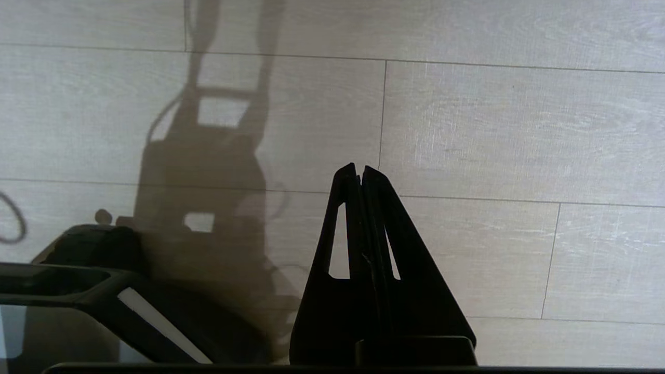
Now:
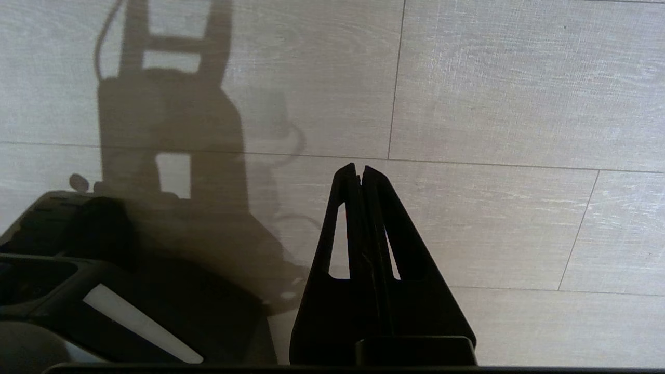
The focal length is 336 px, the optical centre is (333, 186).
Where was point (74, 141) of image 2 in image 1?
[105, 179]
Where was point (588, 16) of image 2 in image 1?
[530, 79]
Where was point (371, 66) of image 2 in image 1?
[361, 117]
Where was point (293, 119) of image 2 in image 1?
[296, 160]
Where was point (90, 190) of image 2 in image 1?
[113, 223]
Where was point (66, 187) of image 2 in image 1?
[91, 221]
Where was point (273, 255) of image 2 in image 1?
[274, 285]
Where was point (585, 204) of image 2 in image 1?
[553, 234]
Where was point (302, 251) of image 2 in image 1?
[302, 280]
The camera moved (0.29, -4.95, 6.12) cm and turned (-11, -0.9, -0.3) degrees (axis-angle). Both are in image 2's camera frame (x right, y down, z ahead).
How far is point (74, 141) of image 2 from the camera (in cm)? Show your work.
Same point in image 1: (105, 179)
Lens distortion: small
With the camera's turn undone = (105, 179) rotated by (11, 0.9, 0.3) degrees = (108, 113)
Parallax in x = 108 - 74 = 34 px
Pixels from centre = 108 - 333 = -225 px
Depth = (focal length · move right - pixels from centre · move ahead) / parallax = (336 · 0.29 - (-225) · 6.12) / 34 = (97.44 - (-1377)) / 34 = 1474.44 / 34 = 43.4 cm
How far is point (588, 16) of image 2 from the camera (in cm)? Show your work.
Same point in image 1: (530, 79)
Lens distortion: small
With the camera's turn undone = (530, 79) rotated by (11, 0.9, 0.3) degrees = (555, 2)
Parallax in x = 555 - 588 = -33 px
Pixels from centre = 555 - 333 = 222 px
Depth = (focal length · move right - pixels from centre · move ahead) / parallax = (336 · 0.29 - 222 · 6.12) / (-33) = (97.44 - 1358.64) / (-33) = -1261.2 / (-33) = 38.2 cm
